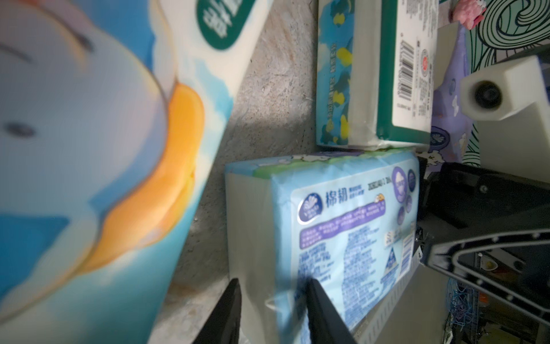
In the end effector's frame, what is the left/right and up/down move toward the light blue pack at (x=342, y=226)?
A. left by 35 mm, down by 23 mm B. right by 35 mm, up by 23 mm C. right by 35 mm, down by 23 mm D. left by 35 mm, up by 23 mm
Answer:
B. right by 35 mm, up by 23 mm
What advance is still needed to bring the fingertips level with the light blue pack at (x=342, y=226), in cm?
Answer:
1.3 cm
